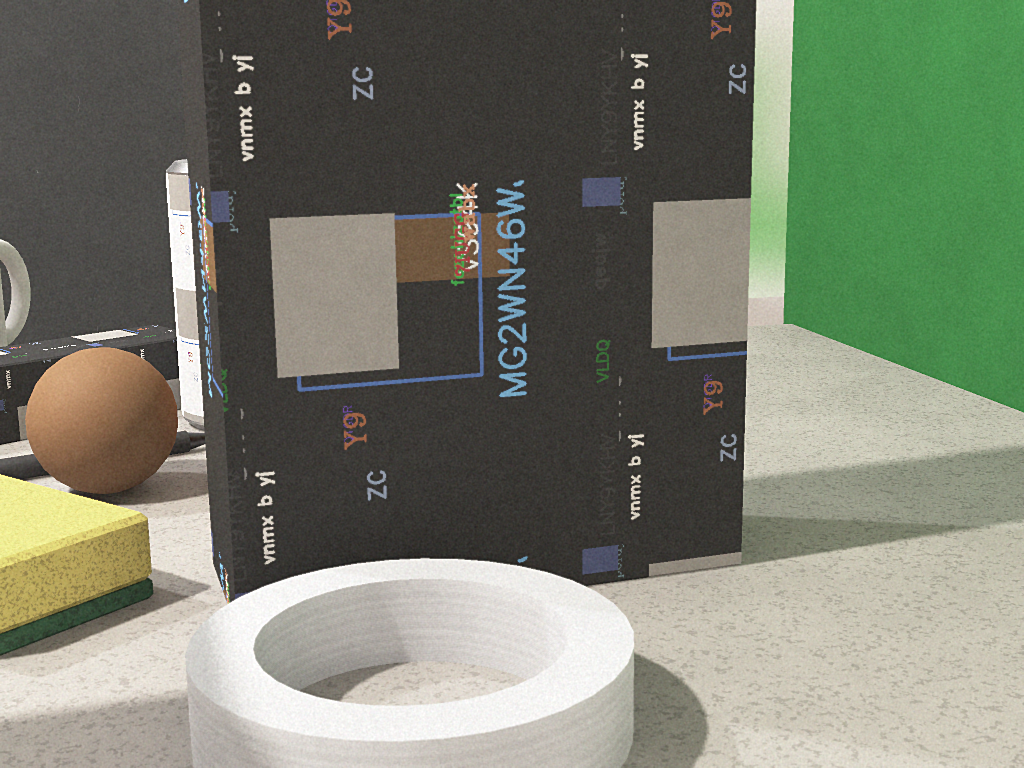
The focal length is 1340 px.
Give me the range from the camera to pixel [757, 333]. 83.9 cm, roughly.
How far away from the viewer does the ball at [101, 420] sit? The ball at [101, 420] sits about 49.3 cm away.
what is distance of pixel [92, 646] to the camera It's about 37.9 cm away.
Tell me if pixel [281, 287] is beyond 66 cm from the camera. no
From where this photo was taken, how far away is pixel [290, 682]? I'd say 34.6 cm.
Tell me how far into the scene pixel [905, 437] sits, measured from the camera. About 59.1 cm from the camera.
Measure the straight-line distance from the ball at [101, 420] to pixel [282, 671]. That's roughly 18.6 cm.
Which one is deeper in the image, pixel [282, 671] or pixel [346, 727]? pixel [282, 671]
